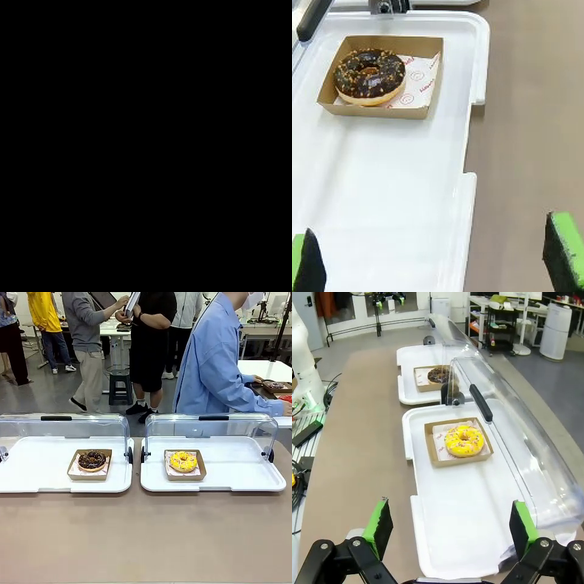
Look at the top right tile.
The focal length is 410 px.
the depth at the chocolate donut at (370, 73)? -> Depth: 0.528 m.
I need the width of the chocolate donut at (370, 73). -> I'd say 0.092 m.
